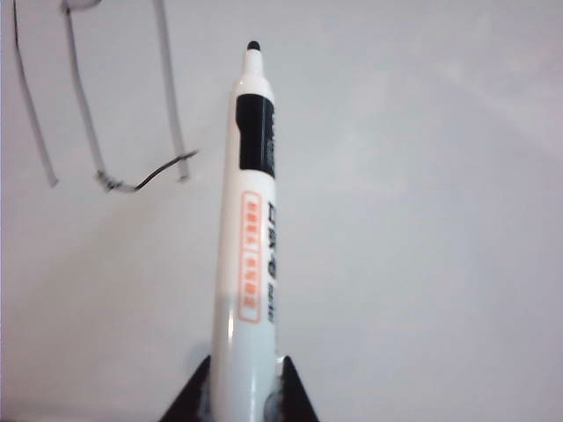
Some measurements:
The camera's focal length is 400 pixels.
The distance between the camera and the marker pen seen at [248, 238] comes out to 103 millimetres.
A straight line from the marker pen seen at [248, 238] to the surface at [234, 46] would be 205 millimetres long.
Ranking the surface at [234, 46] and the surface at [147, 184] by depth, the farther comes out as the surface at [147, 184].
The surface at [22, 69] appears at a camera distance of 291 millimetres.
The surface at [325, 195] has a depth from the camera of 318 millimetres.
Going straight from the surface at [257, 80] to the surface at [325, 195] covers 193 millimetres.
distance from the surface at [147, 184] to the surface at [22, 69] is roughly 118 millimetres
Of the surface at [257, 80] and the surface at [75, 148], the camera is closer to the surface at [257, 80].
